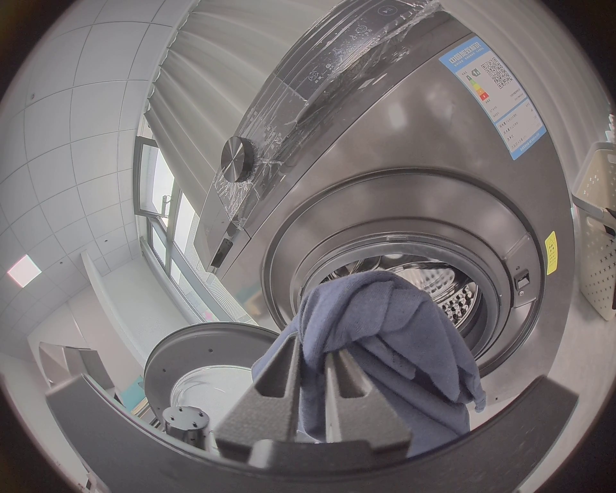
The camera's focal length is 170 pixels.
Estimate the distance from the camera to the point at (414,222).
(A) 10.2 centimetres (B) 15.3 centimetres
B
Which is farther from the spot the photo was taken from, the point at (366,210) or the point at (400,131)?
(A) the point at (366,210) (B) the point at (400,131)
A
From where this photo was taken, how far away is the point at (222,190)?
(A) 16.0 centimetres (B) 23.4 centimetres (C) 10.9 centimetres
B
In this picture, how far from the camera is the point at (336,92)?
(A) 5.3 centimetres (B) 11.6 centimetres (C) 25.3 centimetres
B
